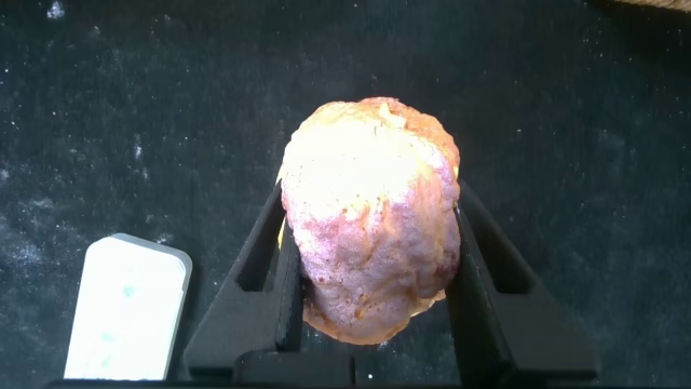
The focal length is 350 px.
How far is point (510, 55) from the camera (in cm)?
12.4
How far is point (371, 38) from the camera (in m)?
0.12
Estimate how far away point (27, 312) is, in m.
0.15
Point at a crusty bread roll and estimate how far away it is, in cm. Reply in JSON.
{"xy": [368, 174], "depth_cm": 9.7}
